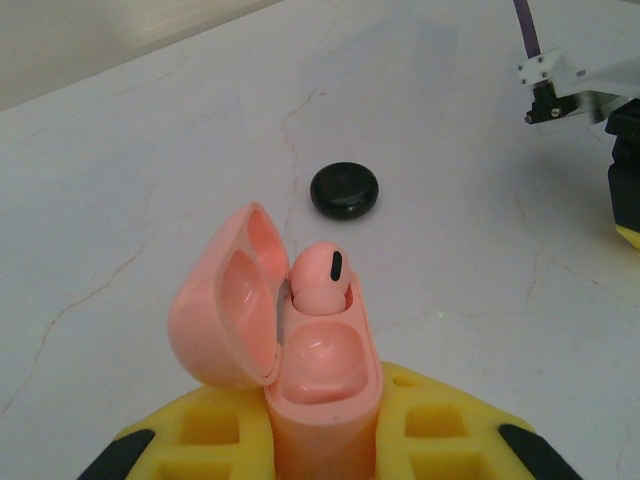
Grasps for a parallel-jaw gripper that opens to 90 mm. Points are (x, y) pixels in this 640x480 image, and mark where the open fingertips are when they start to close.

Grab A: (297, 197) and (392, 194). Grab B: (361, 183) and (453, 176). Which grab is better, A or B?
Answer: A

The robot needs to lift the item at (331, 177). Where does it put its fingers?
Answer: [[297, 197], [392, 196]]

